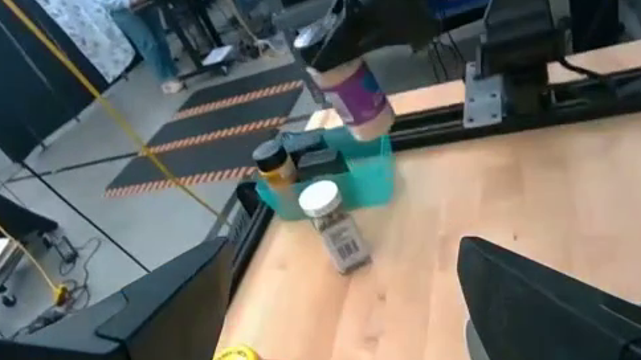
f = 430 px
Question: Relative to the gripper, is the purple label positioned on the left or the right in this image?
[a] left
[b] right
Answer: [b]

Question: with the purple label as reference, is the spice jar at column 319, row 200 up or down in the image
[a] down
[b] up
Answer: [a]

